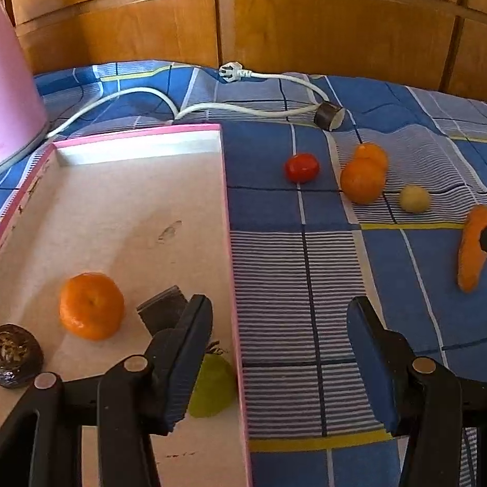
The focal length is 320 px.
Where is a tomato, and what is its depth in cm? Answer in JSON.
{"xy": [302, 168], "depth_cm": 27.2}
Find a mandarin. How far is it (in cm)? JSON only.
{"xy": [92, 306], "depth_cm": 14.8}
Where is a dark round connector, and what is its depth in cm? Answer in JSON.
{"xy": [328, 115], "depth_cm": 33.7}
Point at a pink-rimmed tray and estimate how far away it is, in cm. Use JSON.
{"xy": [199, 230], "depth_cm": 23.1}
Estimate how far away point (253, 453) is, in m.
0.126
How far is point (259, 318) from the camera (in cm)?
18.5
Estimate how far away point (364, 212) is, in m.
0.261
